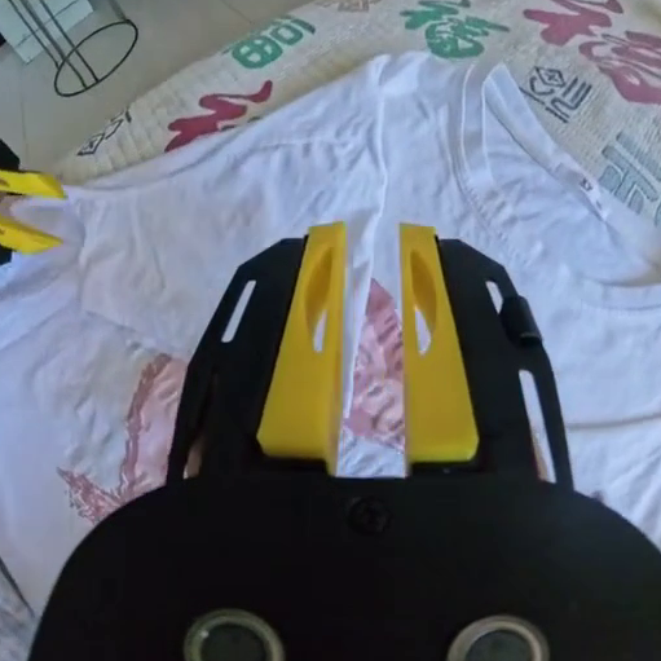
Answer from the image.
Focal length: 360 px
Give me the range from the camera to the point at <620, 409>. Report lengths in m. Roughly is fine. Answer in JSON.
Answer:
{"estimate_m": 0.18}
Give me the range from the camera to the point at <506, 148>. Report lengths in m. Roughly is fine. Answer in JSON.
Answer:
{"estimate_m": 0.20}
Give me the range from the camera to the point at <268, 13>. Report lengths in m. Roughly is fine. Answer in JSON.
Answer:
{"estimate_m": 0.82}
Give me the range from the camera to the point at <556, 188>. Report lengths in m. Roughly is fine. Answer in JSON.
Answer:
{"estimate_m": 0.20}
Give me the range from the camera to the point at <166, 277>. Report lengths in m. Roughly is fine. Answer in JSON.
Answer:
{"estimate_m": 0.22}
